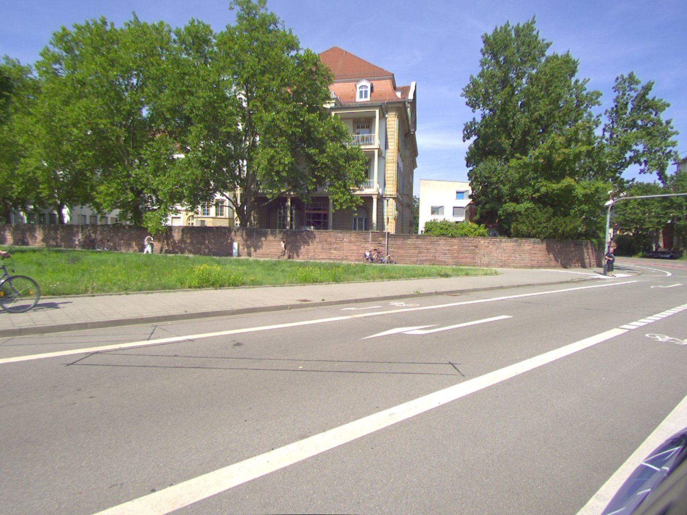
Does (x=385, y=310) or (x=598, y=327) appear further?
(x=385, y=310)

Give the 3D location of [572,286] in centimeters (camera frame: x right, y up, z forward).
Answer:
(1026, -123, 2000)

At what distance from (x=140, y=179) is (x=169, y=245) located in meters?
5.74

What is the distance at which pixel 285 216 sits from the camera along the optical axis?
43.9 m

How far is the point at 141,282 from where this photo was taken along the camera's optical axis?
39.0ft

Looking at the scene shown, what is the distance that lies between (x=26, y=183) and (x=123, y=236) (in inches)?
434

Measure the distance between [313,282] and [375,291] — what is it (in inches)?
94.3

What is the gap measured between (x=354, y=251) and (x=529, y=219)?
14.6 metres

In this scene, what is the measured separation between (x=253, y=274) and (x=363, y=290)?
4841mm

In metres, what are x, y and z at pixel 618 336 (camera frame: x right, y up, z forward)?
(4.92, -1.37, 8.07)

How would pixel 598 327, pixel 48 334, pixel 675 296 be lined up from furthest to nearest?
1. pixel 675 296
2. pixel 598 327
3. pixel 48 334

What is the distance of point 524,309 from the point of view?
1147 cm

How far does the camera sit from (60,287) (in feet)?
32.8

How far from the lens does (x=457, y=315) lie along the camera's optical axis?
1016 centimetres

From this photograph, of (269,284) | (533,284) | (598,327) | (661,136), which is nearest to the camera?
(598,327)

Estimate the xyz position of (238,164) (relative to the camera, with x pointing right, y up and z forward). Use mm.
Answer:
(-7814, 6665, 31258)

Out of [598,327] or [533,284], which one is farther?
[533,284]

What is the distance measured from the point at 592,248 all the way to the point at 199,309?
39.1 m

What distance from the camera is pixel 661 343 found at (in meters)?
7.56

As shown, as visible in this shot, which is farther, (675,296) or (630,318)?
(675,296)

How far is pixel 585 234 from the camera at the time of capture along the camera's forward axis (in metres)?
43.7

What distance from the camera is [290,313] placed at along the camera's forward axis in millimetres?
9787

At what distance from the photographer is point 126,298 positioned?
10.0m
